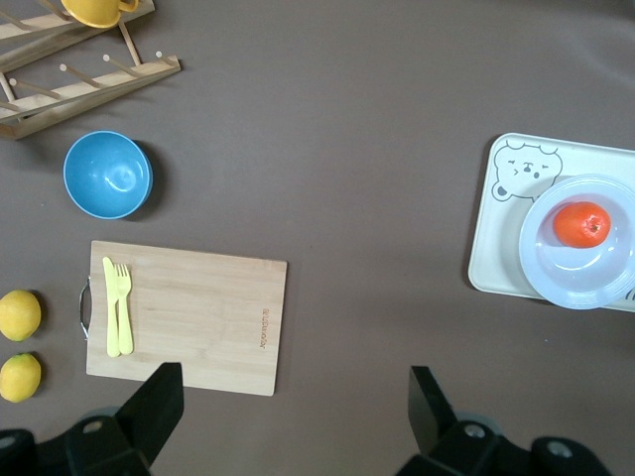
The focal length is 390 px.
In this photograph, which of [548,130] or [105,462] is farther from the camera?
[548,130]

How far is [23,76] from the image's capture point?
2.054 ft

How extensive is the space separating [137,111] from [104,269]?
10.56 inches

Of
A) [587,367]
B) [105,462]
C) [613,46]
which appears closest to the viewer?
[105,462]

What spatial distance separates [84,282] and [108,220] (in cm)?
11.6

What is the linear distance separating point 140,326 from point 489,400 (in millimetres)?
625

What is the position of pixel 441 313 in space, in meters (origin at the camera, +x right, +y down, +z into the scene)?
(0.208, 0.124, 0.663)

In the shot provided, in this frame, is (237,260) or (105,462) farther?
(237,260)

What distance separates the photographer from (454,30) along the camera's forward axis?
0.612m

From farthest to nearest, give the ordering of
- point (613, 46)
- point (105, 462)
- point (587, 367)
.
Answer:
point (587, 367) > point (613, 46) > point (105, 462)

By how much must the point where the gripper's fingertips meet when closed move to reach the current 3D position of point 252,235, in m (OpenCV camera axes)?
(-0.104, -0.074, 0.485)

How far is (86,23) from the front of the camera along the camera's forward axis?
1.811 ft

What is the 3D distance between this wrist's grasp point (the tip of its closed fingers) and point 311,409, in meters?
0.568

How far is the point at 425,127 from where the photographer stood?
62.9cm

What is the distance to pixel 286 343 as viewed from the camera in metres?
0.669

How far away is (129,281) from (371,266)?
1.342ft

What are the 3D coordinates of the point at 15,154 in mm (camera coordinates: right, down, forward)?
(-510, -147, 636)

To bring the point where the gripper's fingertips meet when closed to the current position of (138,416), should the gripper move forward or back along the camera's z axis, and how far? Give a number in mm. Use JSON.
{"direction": "back", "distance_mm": 50}

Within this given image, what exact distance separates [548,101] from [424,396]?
0.663m

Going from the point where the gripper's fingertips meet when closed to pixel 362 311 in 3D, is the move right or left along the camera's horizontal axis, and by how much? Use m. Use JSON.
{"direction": "right", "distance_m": 0.083}

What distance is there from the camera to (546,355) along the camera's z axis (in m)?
0.669

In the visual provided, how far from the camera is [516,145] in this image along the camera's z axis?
24.77 inches

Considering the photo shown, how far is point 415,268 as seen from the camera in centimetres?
65.4

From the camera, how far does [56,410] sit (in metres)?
0.684

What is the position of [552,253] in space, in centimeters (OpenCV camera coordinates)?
(39.3, 1.9, 64.7)

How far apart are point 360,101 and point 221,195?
0.276 m

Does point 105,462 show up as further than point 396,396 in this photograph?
No
